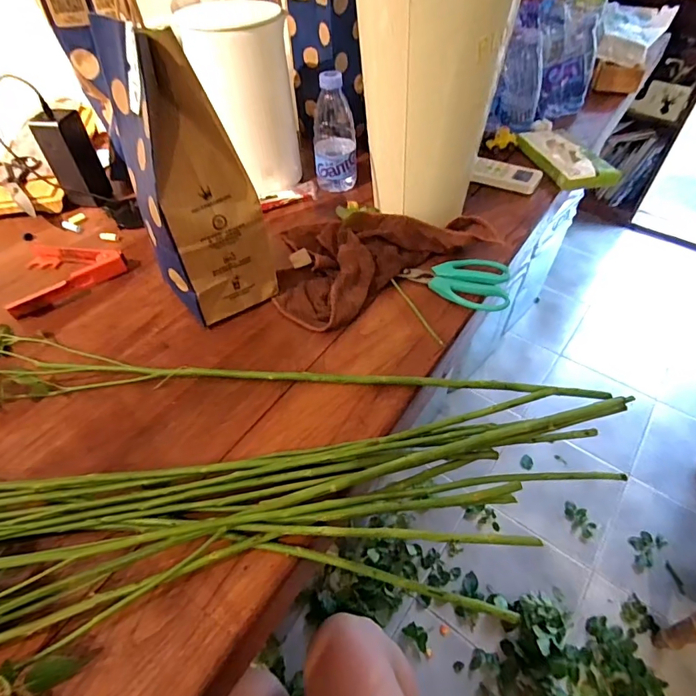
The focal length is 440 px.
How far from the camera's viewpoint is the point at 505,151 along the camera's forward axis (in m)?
0.777

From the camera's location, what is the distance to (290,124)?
0.671 metres

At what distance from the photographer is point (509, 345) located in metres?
1.464

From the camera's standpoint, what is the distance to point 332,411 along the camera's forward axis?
1.400ft

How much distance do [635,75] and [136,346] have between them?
1109 mm

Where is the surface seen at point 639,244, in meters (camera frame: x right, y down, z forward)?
(1.218, -0.434, 1.852)

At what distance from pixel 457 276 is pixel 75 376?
1.459 feet

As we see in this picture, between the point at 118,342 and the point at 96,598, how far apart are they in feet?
0.906

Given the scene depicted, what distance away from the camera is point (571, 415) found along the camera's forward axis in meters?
0.392

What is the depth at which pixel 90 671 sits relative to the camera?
0.294 m

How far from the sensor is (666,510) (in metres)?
1.102

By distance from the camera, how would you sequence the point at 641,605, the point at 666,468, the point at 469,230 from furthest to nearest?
the point at 666,468 > the point at 641,605 > the point at 469,230

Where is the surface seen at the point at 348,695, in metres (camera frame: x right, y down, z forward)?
(0.000, 0.382, 0.486)

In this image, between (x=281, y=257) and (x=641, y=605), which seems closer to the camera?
(x=281, y=257)

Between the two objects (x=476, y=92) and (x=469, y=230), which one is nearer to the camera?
(x=476, y=92)

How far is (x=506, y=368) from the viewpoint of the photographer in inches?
56.40

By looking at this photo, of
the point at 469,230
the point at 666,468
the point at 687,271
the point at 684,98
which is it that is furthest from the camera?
the point at 687,271

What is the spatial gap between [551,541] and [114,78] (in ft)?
3.926

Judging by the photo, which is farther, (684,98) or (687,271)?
(687,271)

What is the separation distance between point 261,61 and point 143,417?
0.481 meters

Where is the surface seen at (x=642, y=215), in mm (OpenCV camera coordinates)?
(1388, -624, 2086)

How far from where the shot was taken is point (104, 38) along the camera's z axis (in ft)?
1.258

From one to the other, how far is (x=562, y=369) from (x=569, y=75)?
0.906 m
